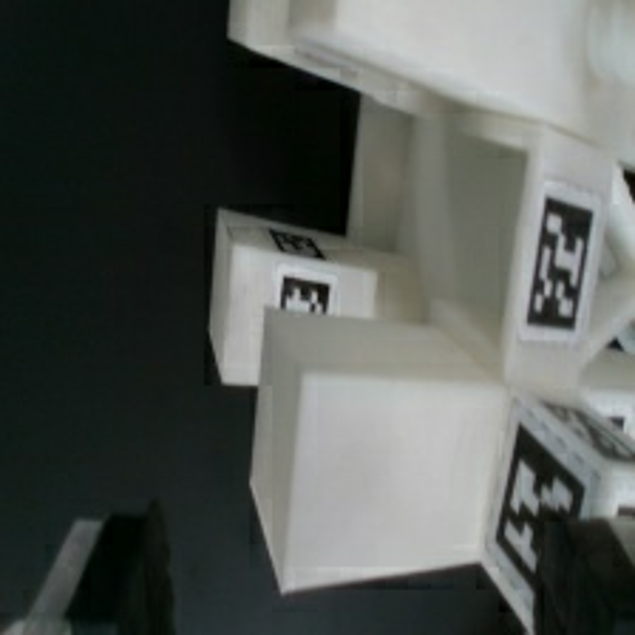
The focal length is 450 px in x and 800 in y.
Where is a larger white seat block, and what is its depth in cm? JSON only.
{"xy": [378, 446], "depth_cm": 11.0}
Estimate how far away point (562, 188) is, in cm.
12.2
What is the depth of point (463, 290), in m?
0.175
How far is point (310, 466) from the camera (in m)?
0.104
